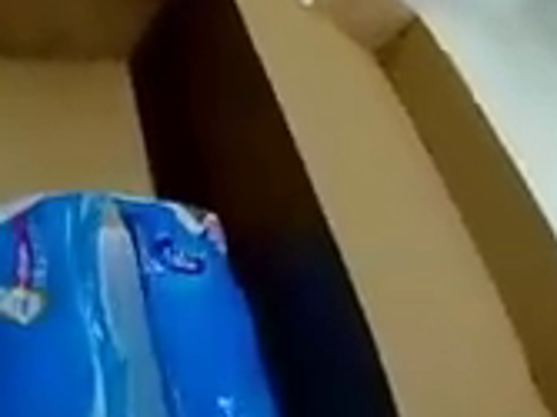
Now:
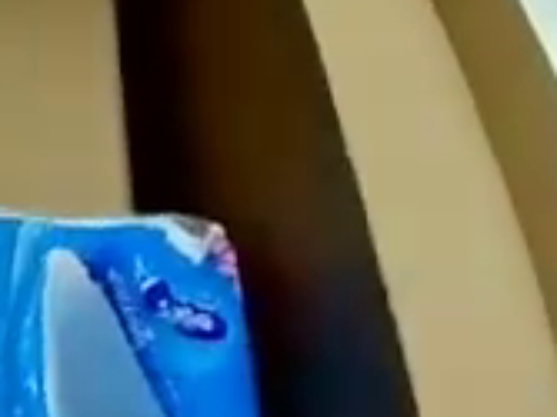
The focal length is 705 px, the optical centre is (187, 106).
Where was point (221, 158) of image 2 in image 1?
[220, 178]
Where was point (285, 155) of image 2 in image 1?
[259, 160]
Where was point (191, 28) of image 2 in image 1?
[192, 98]
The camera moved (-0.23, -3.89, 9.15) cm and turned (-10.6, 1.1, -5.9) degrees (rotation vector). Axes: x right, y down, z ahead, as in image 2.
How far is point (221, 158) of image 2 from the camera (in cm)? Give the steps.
Match in image 1: (220, 178)
Lens distortion: small
Corrected for the turn = (220, 178) rotated by (10.6, -1.1, 5.9) degrees = (206, 50)
Disparity in y = 50 - 158 = -108 px
Pixels from centre = 50 - 106 = -56 px
Depth = (focal length * move down - pixels from centre * move ahead) / disparity = (705 * (-3.89) - (-56) * 9.15) / (-108) = (-2742.45 - (-512.4)) / (-108) = -2230.05 / (-108) = 20.6 cm
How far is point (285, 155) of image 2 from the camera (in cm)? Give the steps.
Match in image 1: (259, 160)
Lens distortion: small
Corrected for the turn = (259, 160) rotated by (10.6, -1.1, 5.9) degrees = (246, 36)
Disparity in y = 36 - 155 = -119 px
Pixels from centre = 36 - 106 = -70 px
Depth = (focal length * move down - pixels from centre * move ahead) / disparity = (705 * (-3.89) - (-70) * 9.15) / (-119) = (-2742.45 - (-640.5)) / (-119) = -2101.95 / (-119) = 17.7 cm
